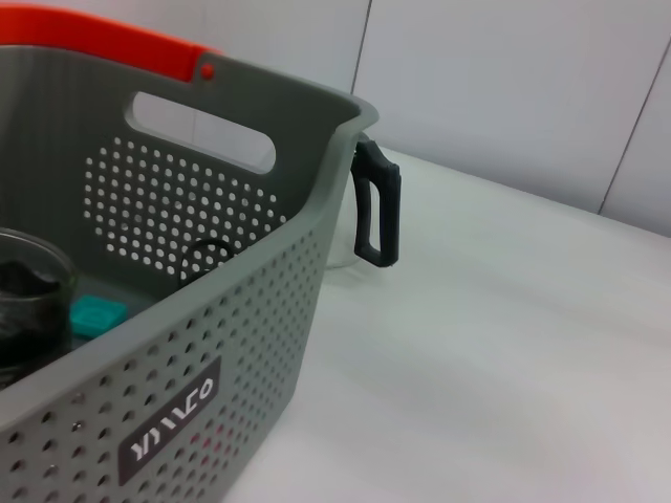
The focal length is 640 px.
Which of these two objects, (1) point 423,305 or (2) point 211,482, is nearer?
(2) point 211,482

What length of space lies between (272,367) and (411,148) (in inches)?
27.78

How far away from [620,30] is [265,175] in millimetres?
625

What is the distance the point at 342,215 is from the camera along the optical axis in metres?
0.702

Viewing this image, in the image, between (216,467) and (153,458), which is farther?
(216,467)

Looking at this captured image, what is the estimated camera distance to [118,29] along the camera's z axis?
40.7cm

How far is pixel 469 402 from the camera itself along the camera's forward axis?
1.497 feet

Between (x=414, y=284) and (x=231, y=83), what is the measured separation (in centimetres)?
28.5

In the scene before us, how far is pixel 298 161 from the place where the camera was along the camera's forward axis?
385 millimetres

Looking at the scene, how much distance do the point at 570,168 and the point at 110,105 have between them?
67.7cm

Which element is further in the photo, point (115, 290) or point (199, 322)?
point (115, 290)

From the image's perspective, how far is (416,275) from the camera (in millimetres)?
619

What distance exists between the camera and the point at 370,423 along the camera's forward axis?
0.416m

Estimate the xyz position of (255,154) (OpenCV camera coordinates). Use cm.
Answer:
(-9.2, -12.7, 79.9)

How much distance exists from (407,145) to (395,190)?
45.4 centimetres

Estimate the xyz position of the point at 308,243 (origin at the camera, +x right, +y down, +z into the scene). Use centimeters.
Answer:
(-1.0, -0.6, 31.6)

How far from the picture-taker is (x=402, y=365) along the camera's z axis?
1.580 feet

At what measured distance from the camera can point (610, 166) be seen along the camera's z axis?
881mm

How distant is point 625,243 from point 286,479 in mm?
612

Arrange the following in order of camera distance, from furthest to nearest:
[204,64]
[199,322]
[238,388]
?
[204,64], [238,388], [199,322]

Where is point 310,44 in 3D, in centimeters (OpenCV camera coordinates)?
(-2.7, -31.3, 94.8)

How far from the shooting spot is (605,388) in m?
0.508

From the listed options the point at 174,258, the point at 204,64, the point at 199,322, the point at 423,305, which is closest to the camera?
the point at 199,322
